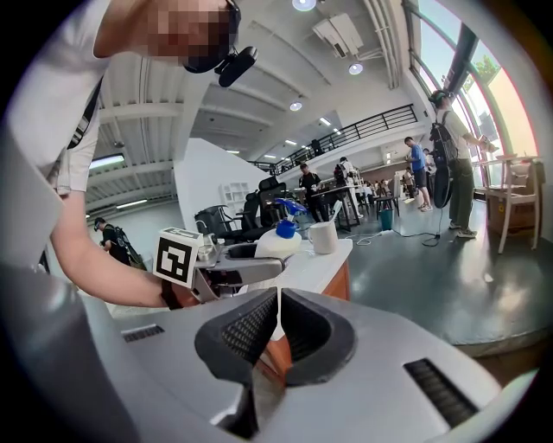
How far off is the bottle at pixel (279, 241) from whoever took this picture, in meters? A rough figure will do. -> Around 0.22 m.
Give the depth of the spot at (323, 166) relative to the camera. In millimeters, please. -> I'd say 6273 mm.
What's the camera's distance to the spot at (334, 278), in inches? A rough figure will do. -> Roughly 14 in.
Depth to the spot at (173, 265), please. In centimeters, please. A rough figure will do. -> Roughly 15 cm.
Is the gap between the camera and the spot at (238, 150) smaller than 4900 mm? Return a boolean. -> False
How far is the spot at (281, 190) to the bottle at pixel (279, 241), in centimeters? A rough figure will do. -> Looks like 164 cm.
